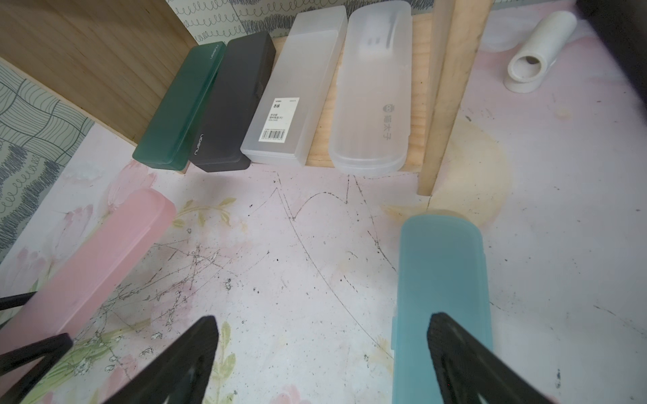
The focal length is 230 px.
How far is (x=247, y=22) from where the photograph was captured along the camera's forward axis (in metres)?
0.490

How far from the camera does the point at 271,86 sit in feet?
0.882

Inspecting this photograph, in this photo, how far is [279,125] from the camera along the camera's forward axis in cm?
24.0

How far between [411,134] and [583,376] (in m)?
0.224

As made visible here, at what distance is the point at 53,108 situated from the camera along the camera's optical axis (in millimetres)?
531

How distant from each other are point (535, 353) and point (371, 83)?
26.6cm

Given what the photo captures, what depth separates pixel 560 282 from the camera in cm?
19.9

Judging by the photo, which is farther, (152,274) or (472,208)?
(152,274)

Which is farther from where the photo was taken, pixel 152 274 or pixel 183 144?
pixel 152 274

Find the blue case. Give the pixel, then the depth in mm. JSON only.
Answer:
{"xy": [440, 273], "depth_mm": 212}

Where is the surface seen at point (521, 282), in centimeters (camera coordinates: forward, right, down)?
(20.7, 18.4, 7.2)

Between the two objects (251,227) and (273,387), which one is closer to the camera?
(273,387)

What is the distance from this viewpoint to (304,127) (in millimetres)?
232

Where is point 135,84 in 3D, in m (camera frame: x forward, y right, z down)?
(0.308, -0.252, -0.144)

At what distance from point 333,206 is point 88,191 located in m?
0.514

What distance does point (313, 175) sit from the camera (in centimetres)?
31.6

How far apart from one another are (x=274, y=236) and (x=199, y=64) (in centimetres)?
26.4

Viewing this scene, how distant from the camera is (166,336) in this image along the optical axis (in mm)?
284

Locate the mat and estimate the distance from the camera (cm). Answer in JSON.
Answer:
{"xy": [280, 279], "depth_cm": 27.2}
